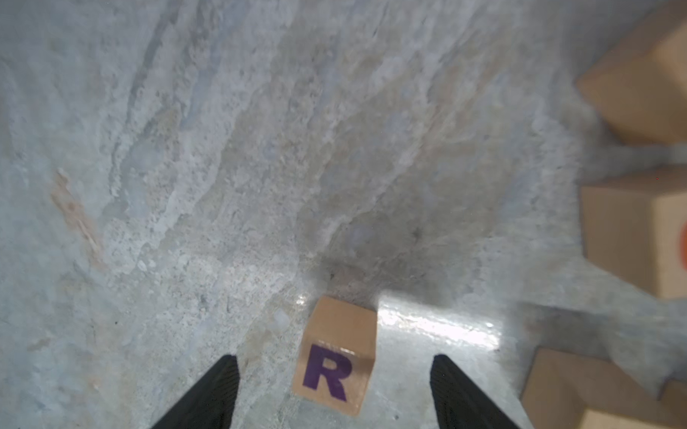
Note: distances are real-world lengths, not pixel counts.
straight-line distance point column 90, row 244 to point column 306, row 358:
14.8cm.
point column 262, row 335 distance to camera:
13.7cm.
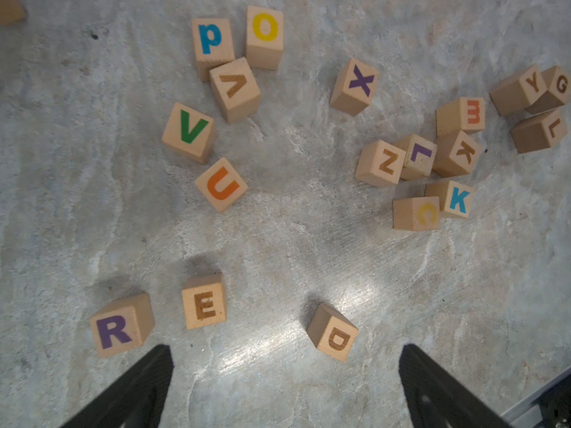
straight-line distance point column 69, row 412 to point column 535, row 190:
52.1cm.
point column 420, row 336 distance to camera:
25.8cm.
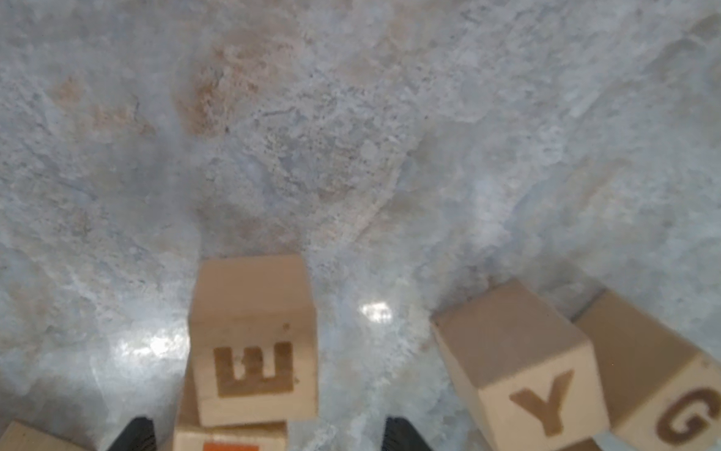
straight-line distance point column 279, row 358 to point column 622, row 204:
11.2cm.
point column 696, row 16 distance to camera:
12.7cm.
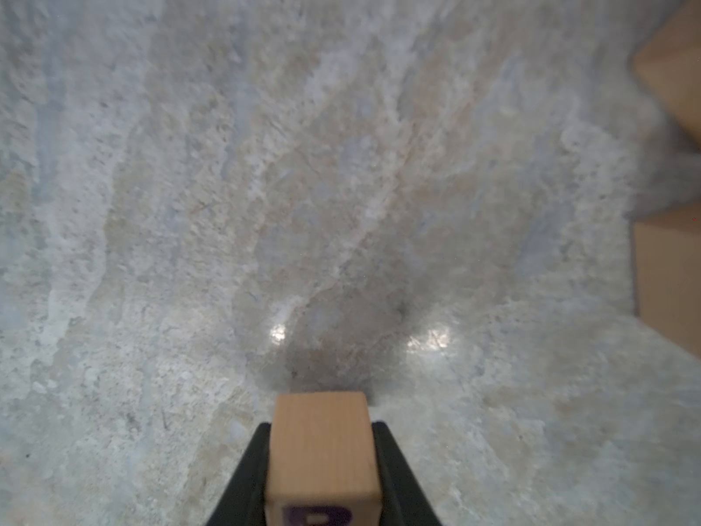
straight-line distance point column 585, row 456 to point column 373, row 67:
13.7cm.
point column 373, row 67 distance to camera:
7.2cm.
